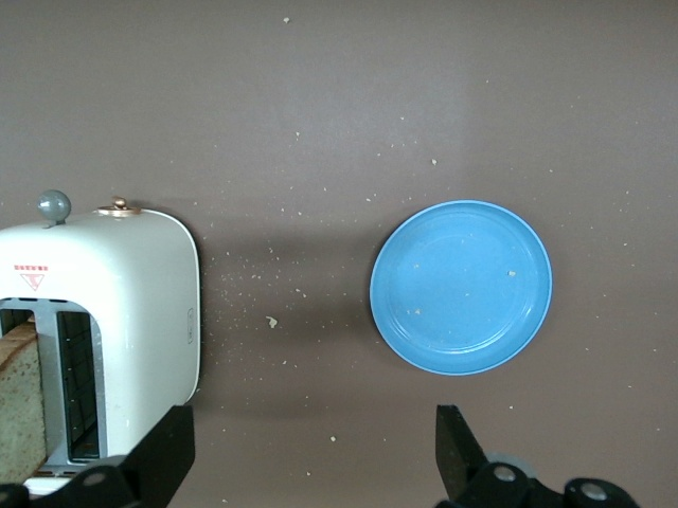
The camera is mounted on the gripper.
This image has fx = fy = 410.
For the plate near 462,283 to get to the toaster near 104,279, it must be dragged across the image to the left.
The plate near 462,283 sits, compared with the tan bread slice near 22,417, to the right in the photo.
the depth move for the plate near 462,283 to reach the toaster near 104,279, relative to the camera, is closer
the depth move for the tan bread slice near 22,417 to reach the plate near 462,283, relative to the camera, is farther
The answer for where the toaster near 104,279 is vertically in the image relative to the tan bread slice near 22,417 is up.
